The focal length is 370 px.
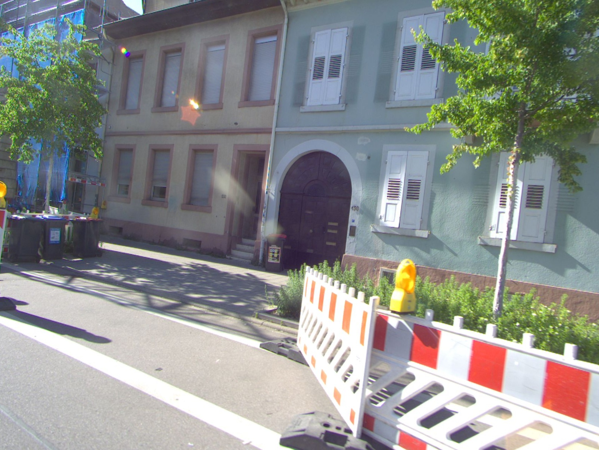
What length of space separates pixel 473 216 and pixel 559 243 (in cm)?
186

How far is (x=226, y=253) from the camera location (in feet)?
41.6

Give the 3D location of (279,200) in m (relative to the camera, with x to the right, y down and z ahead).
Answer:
(-0.63, -0.75, 11.93)

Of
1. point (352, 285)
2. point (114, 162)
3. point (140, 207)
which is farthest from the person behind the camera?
point (114, 162)

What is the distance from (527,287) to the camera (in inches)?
321

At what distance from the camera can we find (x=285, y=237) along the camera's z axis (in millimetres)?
10938

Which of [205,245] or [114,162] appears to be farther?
[114,162]

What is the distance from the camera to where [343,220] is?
10791mm

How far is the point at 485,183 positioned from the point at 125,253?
10.6 m

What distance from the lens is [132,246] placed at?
13.4m

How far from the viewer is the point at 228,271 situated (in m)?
10.4

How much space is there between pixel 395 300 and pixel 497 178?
4.89m

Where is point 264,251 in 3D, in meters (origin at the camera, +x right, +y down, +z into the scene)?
(-1.12, 0.81, 11.81)

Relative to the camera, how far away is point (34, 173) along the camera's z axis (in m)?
16.0

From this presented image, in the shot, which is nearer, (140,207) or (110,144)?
(140,207)

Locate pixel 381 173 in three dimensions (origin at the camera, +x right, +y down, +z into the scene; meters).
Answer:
(2.25, -1.37, 10.12)

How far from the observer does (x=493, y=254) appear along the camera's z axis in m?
8.61

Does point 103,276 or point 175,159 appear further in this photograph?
point 175,159

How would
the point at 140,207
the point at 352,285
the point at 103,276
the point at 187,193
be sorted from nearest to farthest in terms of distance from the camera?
the point at 352,285
the point at 103,276
the point at 187,193
the point at 140,207

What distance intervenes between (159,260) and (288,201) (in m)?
4.23

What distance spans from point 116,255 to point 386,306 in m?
9.21

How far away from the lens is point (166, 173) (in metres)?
14.7

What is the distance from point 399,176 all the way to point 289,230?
3.85 meters
